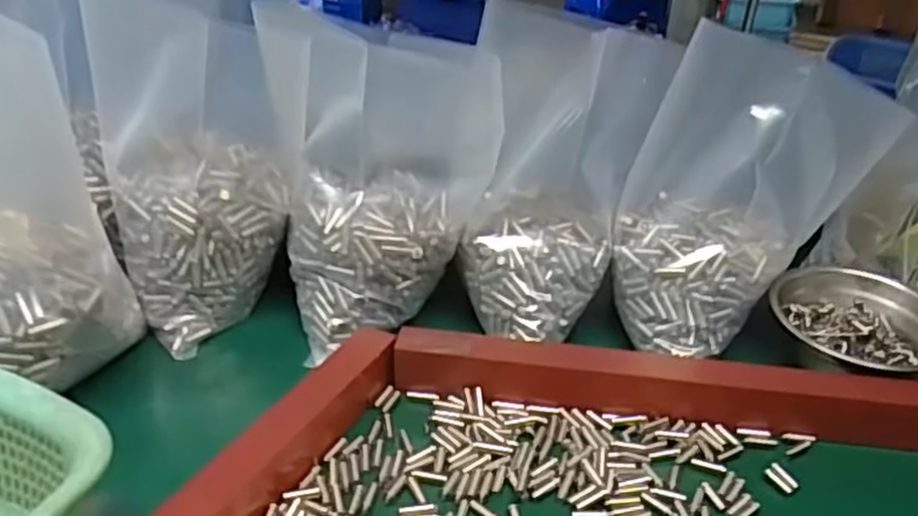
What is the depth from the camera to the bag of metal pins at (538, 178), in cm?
51.4
